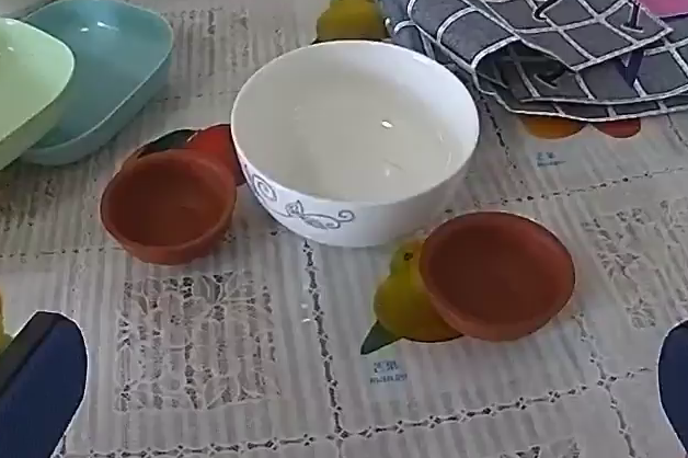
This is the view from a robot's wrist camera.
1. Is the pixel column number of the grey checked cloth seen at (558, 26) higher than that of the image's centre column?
yes
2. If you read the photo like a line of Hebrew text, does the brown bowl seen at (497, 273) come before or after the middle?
before
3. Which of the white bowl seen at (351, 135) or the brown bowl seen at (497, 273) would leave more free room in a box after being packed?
the brown bowl
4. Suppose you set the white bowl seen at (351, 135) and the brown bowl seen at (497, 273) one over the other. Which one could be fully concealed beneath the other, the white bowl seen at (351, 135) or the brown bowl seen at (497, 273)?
the brown bowl
